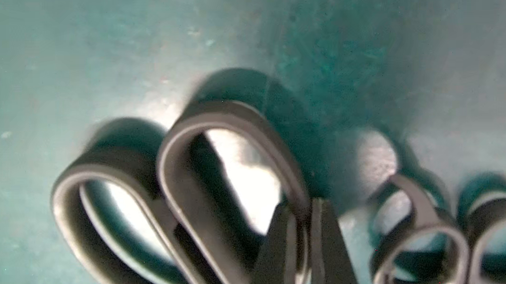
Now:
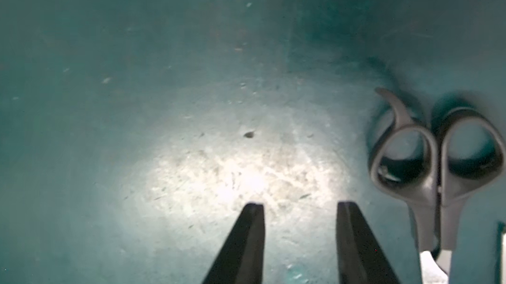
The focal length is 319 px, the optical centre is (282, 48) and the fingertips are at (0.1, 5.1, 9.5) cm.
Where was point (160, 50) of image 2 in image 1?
[79, 99]
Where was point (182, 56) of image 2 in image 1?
[112, 108]
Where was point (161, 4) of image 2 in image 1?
[79, 35]
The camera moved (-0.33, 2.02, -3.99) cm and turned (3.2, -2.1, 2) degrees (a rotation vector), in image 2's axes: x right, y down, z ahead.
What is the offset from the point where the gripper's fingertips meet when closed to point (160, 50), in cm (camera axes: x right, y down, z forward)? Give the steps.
Match in image 1: (79, 99)
Lens distortion: small
Without the rotation = (79, 99) rotated by (-3.2, 2.1, -2) degrees = (95, 123)
Parallax in y = 123 - 50 = 73 px
Pixels from centre = 123 - 48 = 75 px
Depth = (focal length * move down - pixels from centre * move ahead) / parallax = (319 * 2.02 - 75 * (-3.99)) / 73 = (644.38 - (-299.25)) / 73 = 943.63 / 73 = 12.9 cm
Right of the camera = (x - centre x) * depth / focal length = (160 - 282) * 12.9 / 319 = -4.9 cm
Down from the camera = (y - centre y) * depth / focal length = (50 - 48) * 12.9 / 319 = 0.1 cm
From the fingertips = (right, down, depth) - fingertips = (-4.9, 0.1, 12.9) - (0.1, 5.1, 9.5) = (-5.0, -5.0, 3.4) cm
Would closing now pinch that exact spot? no
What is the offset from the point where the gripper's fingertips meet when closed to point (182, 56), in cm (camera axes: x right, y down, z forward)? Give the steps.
Match in image 1: (112, 108)
Lens distortion: small
Without the rotation = (112, 108) rotated by (-3.2, 2.1, -2) degrees = (127, 131)
Parallax in y = 131 - 56 = 75 px
Pixels from centre = 131 - 48 = 83 px
Depth = (focal length * move down - pixels from centre * move ahead) / parallax = (319 * 2.02 - 83 * (-3.99)) / 75 = (644.38 - (-331.17)) / 75 = 975.55 / 75 = 13.0 cm
Right of the camera = (x - centre x) * depth / focal length = (182 - 282) * 13.0 / 319 = -4.1 cm
Down from the camera = (y - centre y) * depth / focal length = (56 - 48) * 13.0 / 319 = 0.3 cm
From the fingertips = (right, down, depth) - fingertips = (-4.1, 0.3, 13.0) - (0.1, 5.1, 9.5) = (-4.2, -4.8, 3.5) cm
Would closing now pinch that exact spot? no
